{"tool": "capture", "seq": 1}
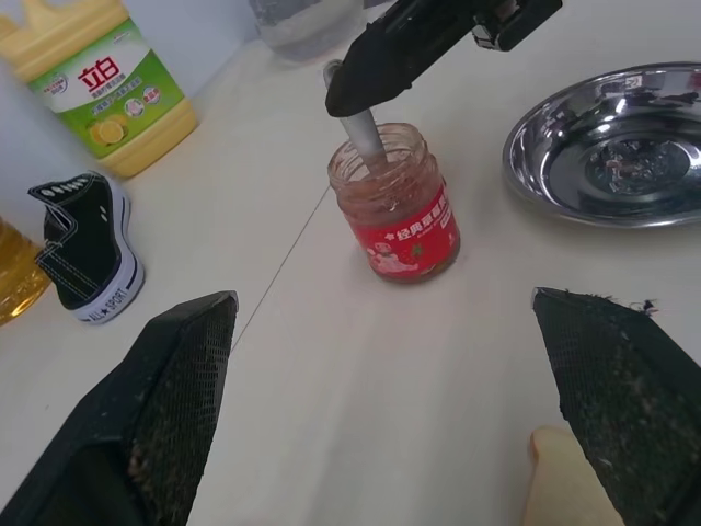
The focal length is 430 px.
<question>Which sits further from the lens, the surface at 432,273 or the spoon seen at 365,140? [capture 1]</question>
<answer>the surface at 432,273</answer>
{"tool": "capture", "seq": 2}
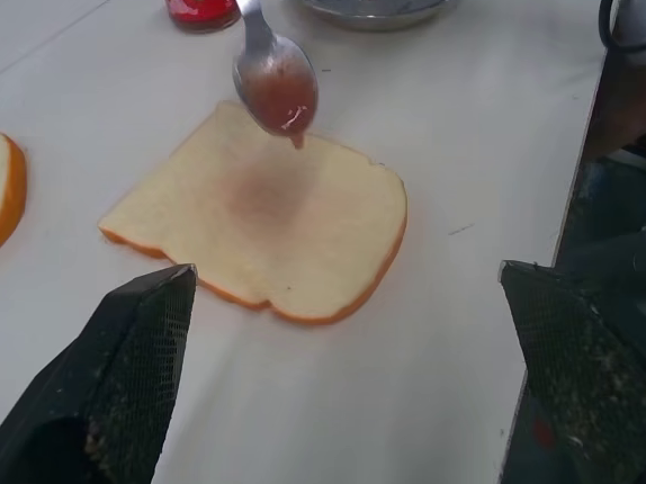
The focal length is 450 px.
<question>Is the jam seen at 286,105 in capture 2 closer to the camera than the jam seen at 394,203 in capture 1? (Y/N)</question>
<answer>Y</answer>
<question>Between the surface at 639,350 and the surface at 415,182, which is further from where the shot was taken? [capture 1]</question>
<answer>the surface at 415,182</answer>
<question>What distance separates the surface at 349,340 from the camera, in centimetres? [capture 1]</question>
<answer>25.6 centimetres</answer>
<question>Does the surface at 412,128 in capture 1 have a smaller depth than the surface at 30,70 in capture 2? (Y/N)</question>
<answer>Y</answer>
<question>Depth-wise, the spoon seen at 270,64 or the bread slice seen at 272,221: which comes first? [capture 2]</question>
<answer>the spoon</answer>
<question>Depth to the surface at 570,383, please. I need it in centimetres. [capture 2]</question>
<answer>7.6 centimetres</answer>
